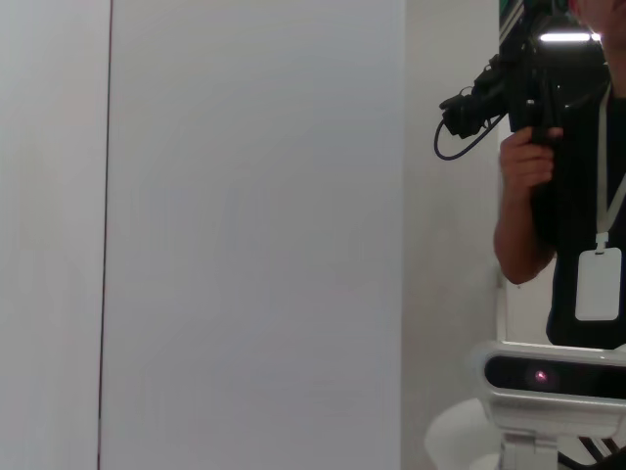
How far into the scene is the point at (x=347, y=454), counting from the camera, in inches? Depth: 29.6 in.
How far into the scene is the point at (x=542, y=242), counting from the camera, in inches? Depth: 41.3 in.
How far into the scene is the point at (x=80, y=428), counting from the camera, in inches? Depth: 27.5 in.
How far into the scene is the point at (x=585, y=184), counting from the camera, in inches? Depth: 37.7 in.
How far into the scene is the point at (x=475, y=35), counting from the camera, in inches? Depth: 67.5 in.
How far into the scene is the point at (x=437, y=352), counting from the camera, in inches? Depth: 65.4 in.
